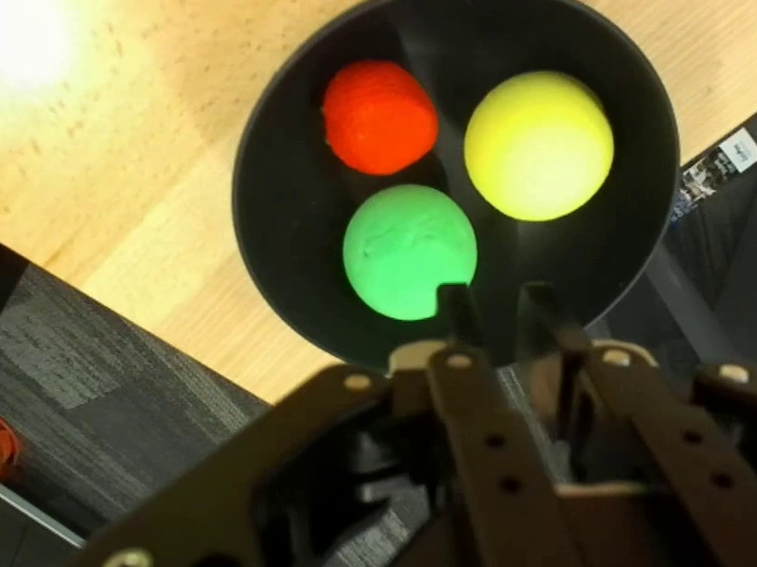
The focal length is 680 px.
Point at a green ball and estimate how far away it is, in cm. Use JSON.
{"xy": [408, 252], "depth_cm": 27.3}
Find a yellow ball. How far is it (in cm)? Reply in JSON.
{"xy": [539, 147], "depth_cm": 25.3}
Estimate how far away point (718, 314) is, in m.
1.494
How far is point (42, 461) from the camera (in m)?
1.720
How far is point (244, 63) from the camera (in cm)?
28.1
